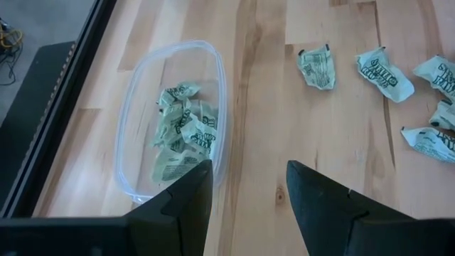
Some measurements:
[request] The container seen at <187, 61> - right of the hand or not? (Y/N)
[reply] N
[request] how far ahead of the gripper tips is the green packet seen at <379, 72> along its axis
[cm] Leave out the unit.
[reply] 10.3
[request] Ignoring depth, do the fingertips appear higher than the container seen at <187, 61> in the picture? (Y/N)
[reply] N
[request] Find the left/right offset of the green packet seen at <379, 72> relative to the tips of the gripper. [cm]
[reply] right: 11.7
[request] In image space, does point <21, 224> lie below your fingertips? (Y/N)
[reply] Y
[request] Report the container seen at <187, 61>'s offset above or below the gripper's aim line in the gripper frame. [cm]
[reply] up: 3.9
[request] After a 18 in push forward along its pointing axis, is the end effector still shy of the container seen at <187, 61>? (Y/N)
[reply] N
